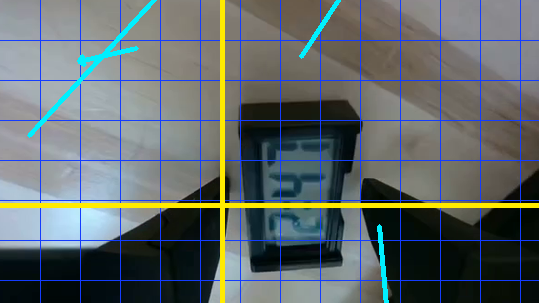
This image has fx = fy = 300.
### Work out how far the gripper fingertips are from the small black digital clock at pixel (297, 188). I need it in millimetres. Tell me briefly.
I estimate 10 mm.

